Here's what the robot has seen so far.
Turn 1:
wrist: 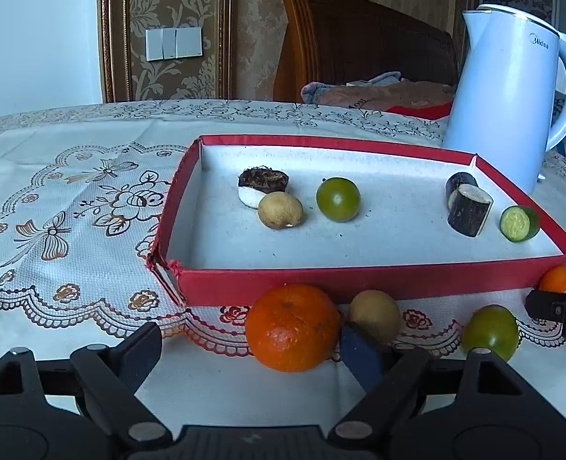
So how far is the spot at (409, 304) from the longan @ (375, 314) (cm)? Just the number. 5
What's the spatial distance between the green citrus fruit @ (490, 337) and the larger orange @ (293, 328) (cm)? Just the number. 11
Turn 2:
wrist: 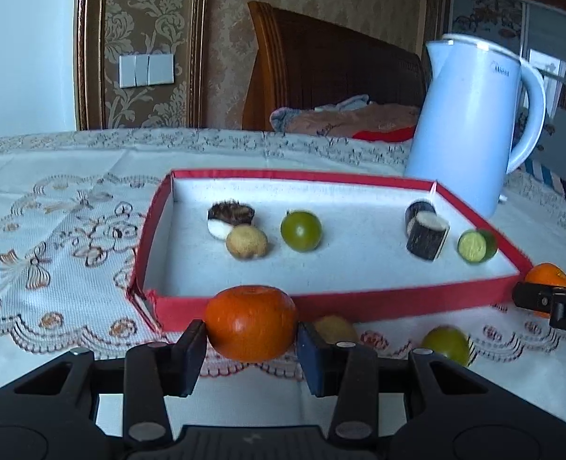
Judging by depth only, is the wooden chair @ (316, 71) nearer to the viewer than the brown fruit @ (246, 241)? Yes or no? No.
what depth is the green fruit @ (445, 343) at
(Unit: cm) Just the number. 18
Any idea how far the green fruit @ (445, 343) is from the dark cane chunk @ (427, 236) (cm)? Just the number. 13
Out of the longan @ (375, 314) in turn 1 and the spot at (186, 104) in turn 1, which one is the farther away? spot at (186, 104) in turn 1
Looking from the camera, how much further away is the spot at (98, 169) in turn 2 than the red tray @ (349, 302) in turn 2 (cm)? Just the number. 21
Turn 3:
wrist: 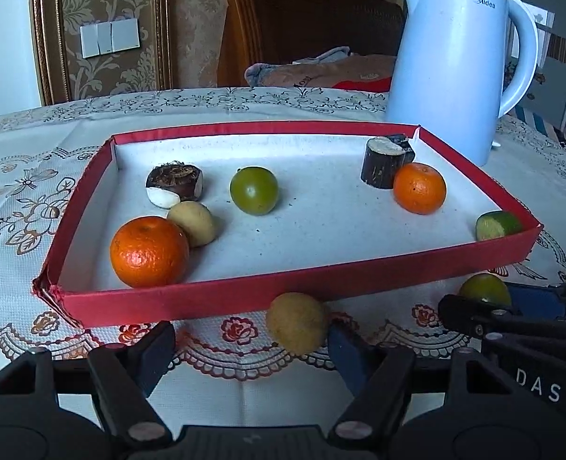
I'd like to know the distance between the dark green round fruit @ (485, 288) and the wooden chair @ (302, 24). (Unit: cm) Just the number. 140
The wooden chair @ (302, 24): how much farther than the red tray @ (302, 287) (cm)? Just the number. 110
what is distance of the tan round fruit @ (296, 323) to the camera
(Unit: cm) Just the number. 15
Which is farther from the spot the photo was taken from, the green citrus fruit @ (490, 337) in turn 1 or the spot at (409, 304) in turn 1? spot at (409, 304) in turn 1
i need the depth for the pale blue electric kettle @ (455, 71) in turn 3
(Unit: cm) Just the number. 34
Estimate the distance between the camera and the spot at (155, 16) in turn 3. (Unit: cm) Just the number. 84
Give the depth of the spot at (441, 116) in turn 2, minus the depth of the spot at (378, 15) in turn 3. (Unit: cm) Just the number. -143
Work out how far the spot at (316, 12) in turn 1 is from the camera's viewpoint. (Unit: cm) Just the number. 111
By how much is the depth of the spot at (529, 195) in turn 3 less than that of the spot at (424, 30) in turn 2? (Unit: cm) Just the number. 200
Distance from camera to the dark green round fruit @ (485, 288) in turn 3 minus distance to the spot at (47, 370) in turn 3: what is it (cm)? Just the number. 10
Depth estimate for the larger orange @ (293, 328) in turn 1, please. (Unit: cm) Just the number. 15
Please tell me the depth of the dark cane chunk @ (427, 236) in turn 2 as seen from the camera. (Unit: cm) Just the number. 29
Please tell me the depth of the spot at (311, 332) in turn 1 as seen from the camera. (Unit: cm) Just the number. 15
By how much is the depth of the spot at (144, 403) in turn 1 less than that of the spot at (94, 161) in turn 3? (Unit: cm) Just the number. 11
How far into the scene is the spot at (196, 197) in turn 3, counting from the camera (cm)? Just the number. 25
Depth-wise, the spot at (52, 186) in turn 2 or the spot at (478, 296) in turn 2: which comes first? spot at (478, 296) in turn 2
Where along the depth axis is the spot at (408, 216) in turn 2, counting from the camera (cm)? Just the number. 33
